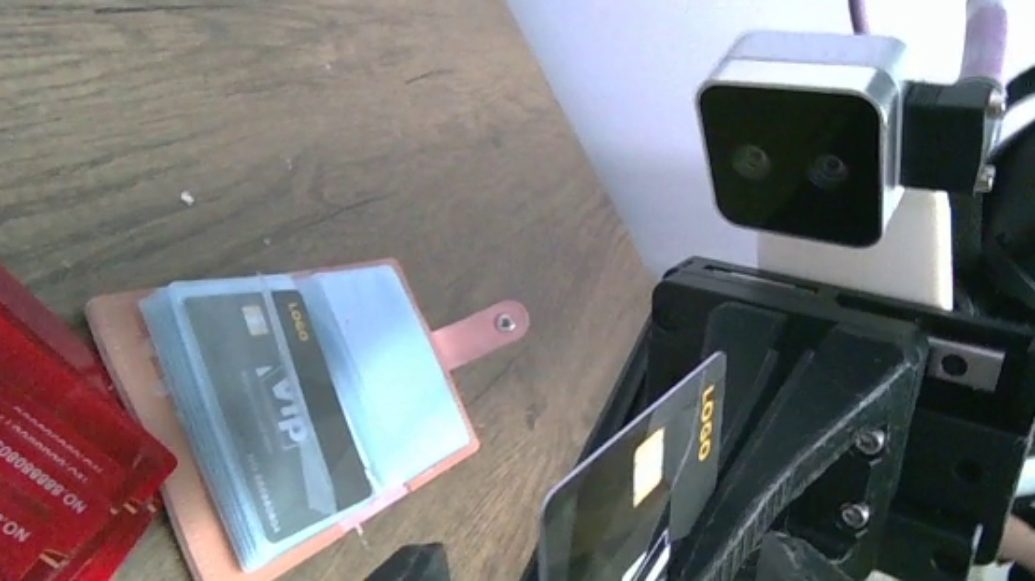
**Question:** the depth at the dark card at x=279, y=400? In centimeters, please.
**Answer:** 25.7

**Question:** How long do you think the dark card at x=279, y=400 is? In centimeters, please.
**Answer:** 8.5

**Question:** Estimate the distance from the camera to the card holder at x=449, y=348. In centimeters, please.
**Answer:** 37.3

